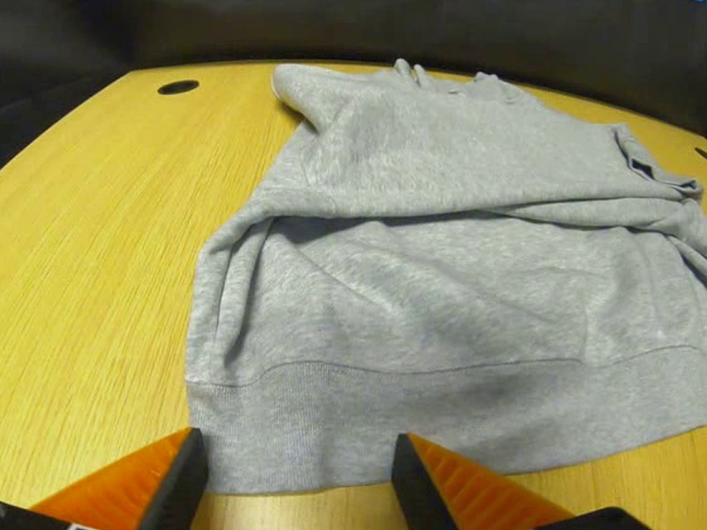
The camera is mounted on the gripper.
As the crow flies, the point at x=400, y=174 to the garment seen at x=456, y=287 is 10 centimetres.
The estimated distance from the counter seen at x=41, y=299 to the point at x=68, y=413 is 9 centimetres.
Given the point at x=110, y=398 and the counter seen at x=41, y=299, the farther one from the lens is the counter seen at x=41, y=299.
